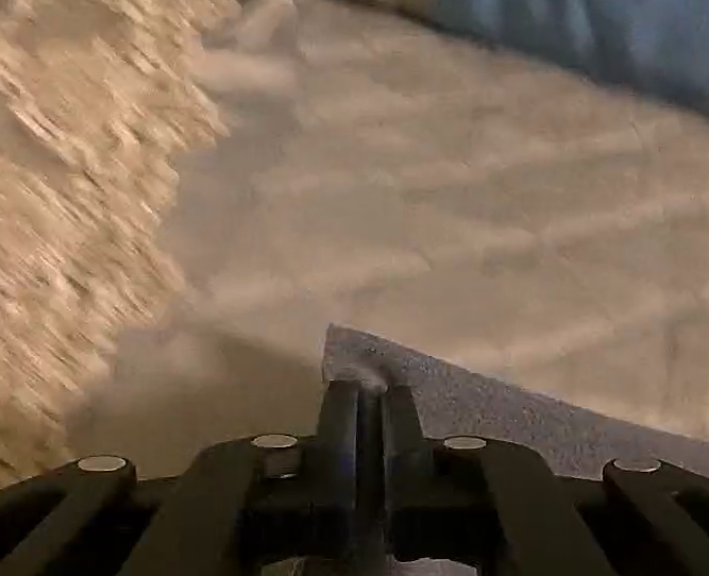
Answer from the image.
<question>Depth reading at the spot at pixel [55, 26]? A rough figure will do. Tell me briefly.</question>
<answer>That's 0.30 meters.</answer>
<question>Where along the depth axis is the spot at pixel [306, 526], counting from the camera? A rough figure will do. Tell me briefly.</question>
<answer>That's 0.10 meters.</answer>
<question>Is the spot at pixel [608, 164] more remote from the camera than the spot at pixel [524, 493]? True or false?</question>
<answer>true</answer>
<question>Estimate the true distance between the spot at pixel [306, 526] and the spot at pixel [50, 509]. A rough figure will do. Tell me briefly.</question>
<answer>approx 0.03 meters</answer>
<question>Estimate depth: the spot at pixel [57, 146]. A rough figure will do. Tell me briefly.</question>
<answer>0.26 meters, roughly.</answer>
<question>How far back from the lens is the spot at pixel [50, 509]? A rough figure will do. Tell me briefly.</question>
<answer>Depth: 0.09 meters.</answer>
